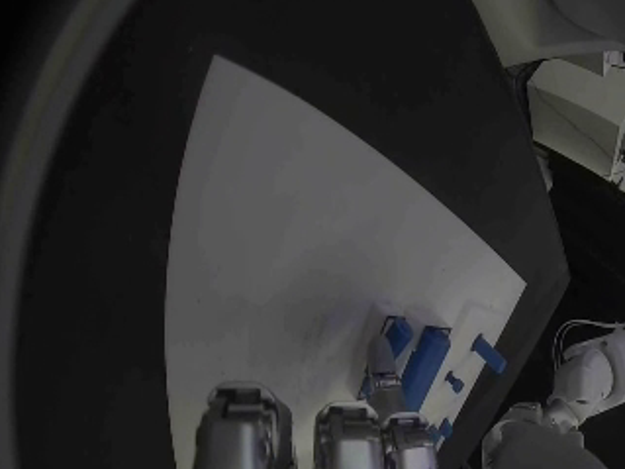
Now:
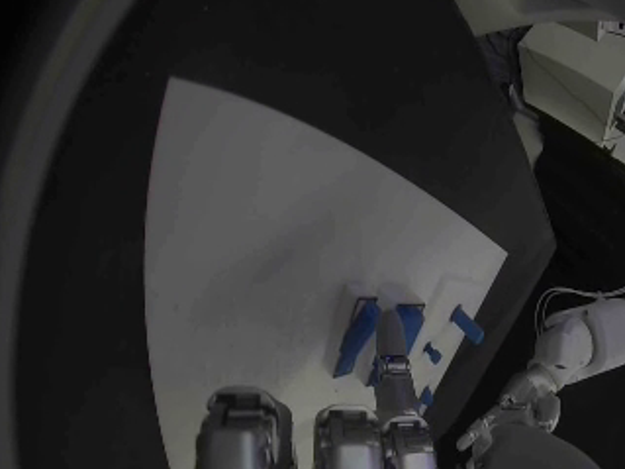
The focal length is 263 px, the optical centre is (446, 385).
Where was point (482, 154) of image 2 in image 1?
[505, 178]
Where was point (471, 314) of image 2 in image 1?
[491, 343]
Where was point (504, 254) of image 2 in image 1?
[523, 284]
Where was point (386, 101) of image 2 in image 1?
[419, 114]
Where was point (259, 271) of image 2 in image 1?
[285, 274]
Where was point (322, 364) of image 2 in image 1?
[346, 385]
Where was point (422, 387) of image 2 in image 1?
[441, 418]
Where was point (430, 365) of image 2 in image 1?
[451, 395]
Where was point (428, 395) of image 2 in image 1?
[447, 426]
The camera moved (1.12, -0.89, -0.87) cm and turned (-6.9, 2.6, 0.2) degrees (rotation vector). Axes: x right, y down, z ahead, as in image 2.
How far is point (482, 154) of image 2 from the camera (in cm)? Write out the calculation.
In image 1: (505, 178)
Lens distortion: too large to triangulate
Depth ≈ 19.2 cm
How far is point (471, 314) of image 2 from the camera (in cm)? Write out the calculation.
In image 1: (491, 343)
Lens distortion: too large to triangulate
Depth ≈ 39.2 cm
